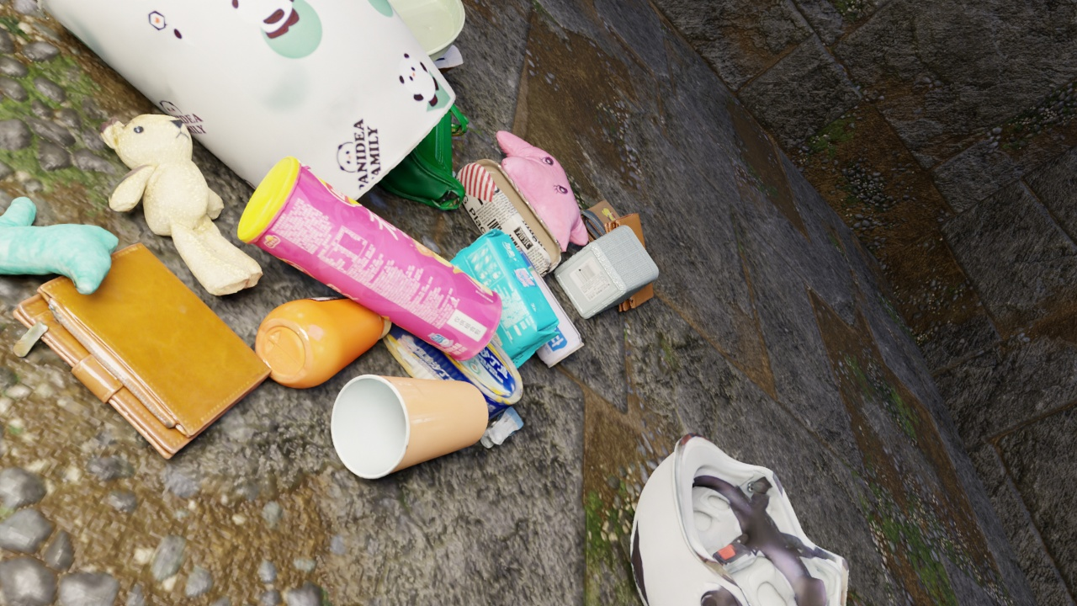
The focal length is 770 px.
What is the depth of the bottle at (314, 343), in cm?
63.1
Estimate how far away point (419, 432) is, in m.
0.59
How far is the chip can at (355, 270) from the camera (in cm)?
61.7
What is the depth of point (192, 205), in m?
0.54
